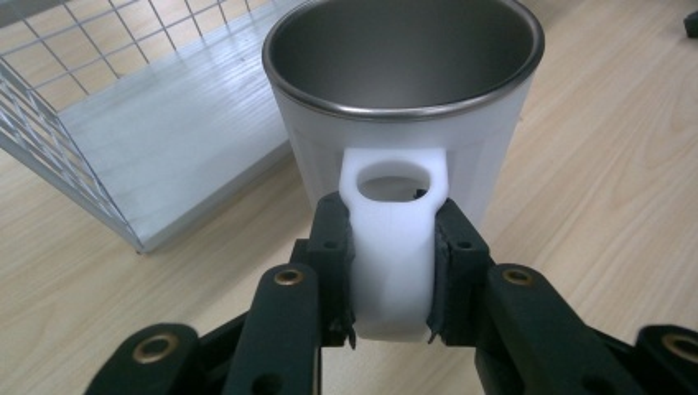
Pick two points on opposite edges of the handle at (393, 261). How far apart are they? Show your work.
Physical size ~ 4.9 cm
Edges: (393, 150), (393, 339)
Size in pixels = 339 - 150 = 189 px
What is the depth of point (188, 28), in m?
0.332
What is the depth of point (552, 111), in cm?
25.6
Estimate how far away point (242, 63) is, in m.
0.283
